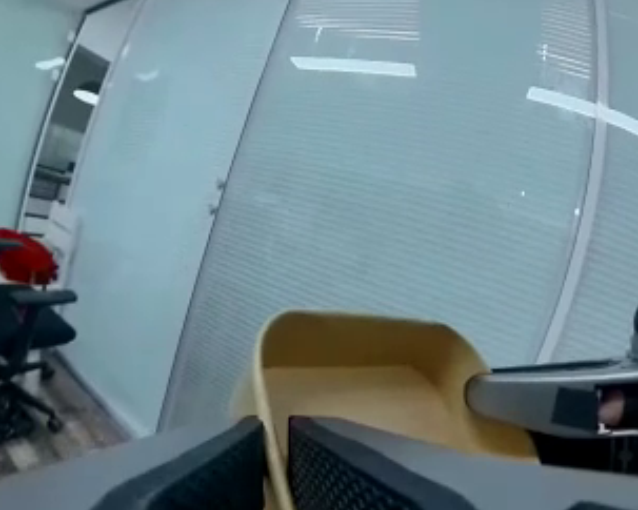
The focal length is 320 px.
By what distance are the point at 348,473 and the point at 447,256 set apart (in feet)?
2.663

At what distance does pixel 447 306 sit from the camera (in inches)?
31.61

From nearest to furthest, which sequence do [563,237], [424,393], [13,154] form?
[424,393]
[563,237]
[13,154]

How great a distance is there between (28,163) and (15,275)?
127.9 centimetres

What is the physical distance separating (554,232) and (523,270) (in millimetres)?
128

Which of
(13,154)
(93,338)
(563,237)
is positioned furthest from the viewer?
(13,154)

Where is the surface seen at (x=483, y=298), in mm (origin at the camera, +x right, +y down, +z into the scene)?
(421, 108, 776)

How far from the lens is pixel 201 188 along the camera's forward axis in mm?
1099

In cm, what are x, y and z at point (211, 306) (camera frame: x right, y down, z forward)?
(-36.8, 18.0, 104.2)

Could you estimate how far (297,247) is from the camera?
0.953 metres

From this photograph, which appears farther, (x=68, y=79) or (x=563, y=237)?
(x=68, y=79)

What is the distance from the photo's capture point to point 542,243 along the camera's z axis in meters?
0.737

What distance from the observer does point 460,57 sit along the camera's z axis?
83.2cm

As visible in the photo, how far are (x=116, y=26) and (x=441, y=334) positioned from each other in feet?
8.749

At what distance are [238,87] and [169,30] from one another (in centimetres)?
68.1

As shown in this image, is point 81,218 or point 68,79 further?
point 68,79

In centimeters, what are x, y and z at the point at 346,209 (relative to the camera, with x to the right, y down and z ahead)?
(8.0, -13.1, 91.3)

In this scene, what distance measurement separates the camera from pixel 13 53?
4.669 ft

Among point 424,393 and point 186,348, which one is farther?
point 186,348

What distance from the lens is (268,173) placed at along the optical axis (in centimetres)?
100.7

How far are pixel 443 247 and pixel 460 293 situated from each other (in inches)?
5.00

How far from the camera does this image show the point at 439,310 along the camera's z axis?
809mm

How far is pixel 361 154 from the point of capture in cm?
91.2
